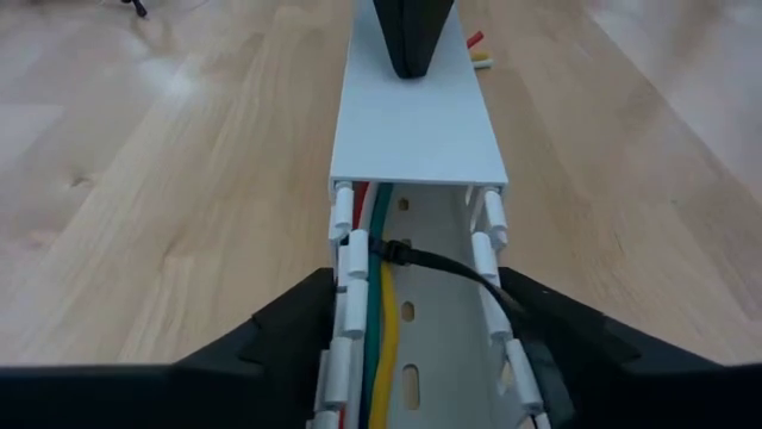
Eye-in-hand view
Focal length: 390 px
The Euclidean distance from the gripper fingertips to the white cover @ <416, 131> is 1.9 inches.
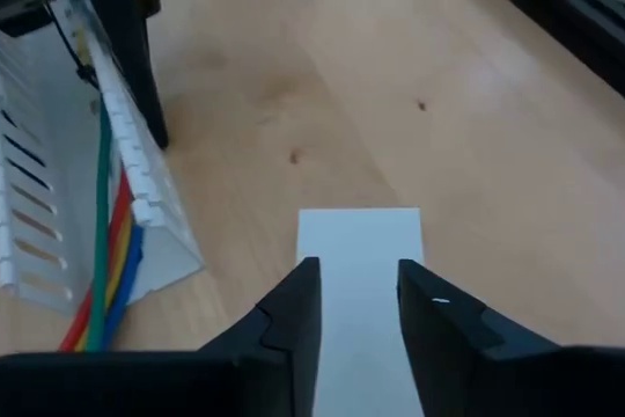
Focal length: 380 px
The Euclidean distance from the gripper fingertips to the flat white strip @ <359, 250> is 2.1 inches.
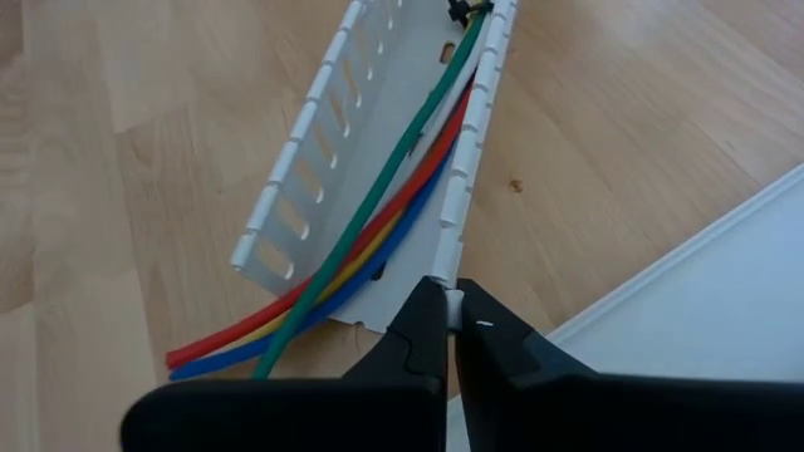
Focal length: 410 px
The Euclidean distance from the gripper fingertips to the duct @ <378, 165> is 2.5 inches.
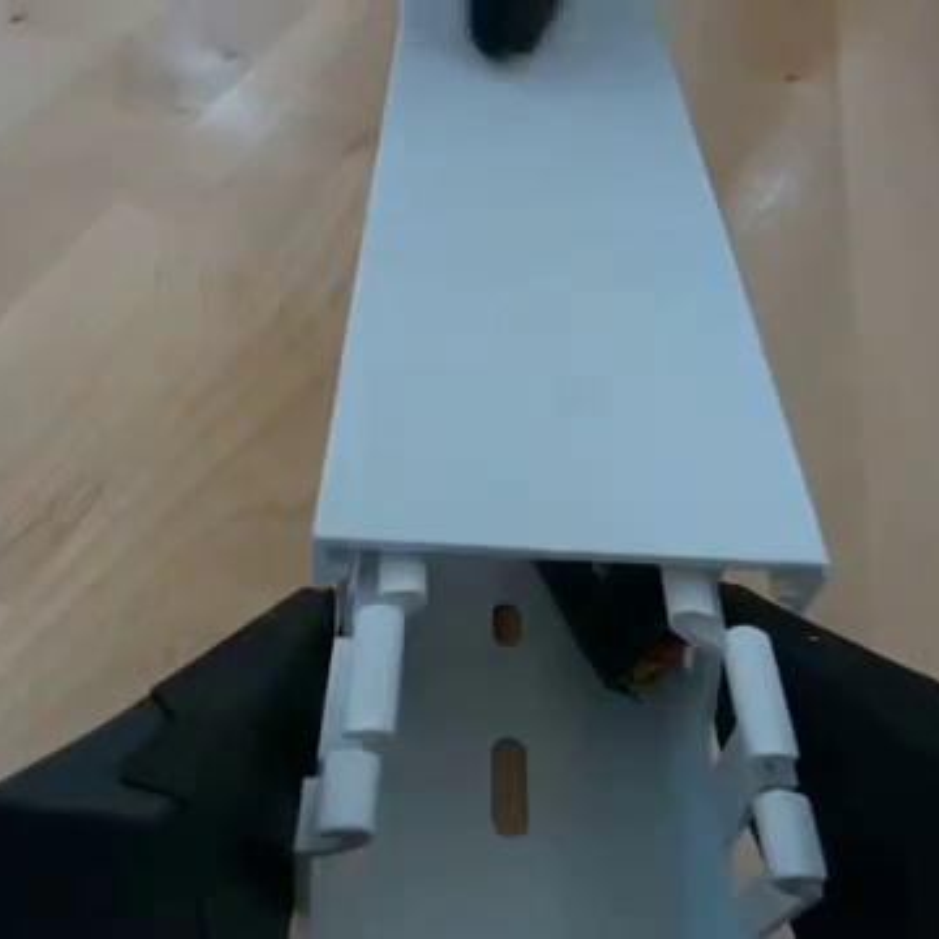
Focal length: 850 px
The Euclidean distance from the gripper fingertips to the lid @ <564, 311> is 1.6 inches.
